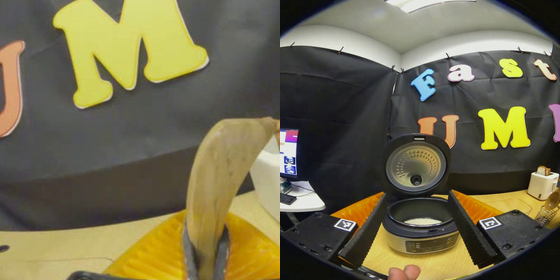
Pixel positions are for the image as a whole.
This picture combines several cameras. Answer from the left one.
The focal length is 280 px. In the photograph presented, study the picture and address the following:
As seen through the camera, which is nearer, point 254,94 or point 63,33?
point 254,94

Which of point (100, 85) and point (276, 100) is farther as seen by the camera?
point (100, 85)

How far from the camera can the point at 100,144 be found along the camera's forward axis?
2.145 ft

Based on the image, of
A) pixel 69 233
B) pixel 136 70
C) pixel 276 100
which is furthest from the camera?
pixel 69 233

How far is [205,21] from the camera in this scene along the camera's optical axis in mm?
517

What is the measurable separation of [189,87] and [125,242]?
40.4 centimetres

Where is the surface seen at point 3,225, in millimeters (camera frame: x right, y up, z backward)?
(-516, -358, -863)

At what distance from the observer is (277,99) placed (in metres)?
0.509

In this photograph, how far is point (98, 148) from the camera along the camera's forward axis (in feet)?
2.154

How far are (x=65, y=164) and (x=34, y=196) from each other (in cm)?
18.3

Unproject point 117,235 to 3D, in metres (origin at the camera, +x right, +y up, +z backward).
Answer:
(-0.063, -0.254, -0.615)

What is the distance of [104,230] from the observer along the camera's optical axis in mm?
668

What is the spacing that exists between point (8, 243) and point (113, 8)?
79.5 centimetres

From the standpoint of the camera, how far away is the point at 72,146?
2.236ft

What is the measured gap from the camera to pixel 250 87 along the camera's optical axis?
51.6cm

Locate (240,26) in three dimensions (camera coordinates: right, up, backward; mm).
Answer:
(198, 264, -490)

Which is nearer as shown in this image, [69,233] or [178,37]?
[178,37]

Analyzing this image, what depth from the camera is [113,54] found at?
609mm

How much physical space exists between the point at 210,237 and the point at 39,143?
0.686 m

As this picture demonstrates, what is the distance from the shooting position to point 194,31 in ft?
1.741

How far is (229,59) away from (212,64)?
0.037m

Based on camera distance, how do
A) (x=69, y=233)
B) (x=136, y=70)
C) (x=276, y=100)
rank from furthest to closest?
(x=69, y=233) → (x=136, y=70) → (x=276, y=100)

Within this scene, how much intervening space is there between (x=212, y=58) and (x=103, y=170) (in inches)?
15.11
